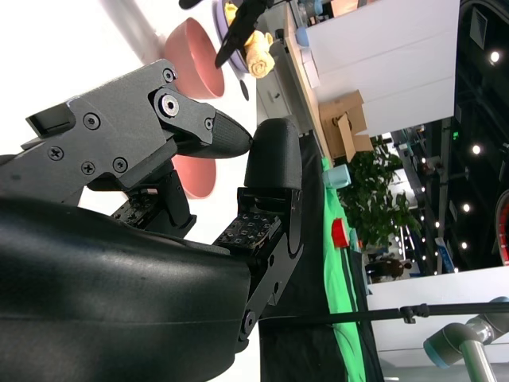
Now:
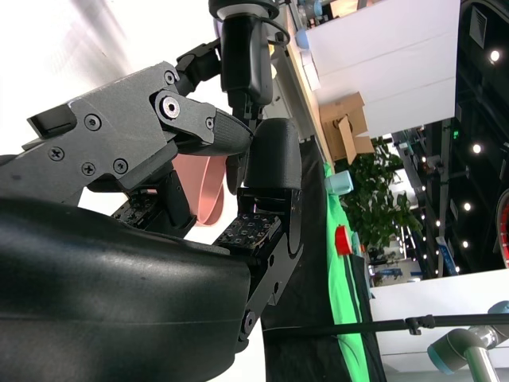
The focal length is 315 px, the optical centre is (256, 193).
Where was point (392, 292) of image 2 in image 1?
[389, 287]
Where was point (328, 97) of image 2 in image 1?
[328, 95]
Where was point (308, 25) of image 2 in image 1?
[309, 23]
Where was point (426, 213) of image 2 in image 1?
[425, 214]
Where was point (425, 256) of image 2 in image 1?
[424, 257]
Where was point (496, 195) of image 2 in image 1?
[495, 196]
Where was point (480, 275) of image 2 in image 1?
[477, 272]
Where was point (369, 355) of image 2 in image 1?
[365, 346]
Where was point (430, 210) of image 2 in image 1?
[429, 211]
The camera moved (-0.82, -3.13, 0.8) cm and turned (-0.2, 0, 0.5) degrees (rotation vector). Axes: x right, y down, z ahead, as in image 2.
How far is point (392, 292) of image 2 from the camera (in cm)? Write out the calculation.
Match in image 1: (389, 287)
Lens distortion: small
Without the rotation = (389, 287) rotated by (0.2, 0, -0.5) degrees = (390, 285)
Parallax in y = 285 - 292 = -7 px, too small to triangulate
Depth by eye ≈ 174.7 cm
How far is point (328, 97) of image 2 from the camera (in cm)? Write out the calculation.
Match in image 1: (328, 95)
Lens distortion: small
Without the rotation = (328, 95) rotated by (0.2, 0, -0.5) degrees = (327, 93)
Parallax in y = 93 - 97 = -4 px, too small to triangulate
Depth by eye ≈ 223.7 cm
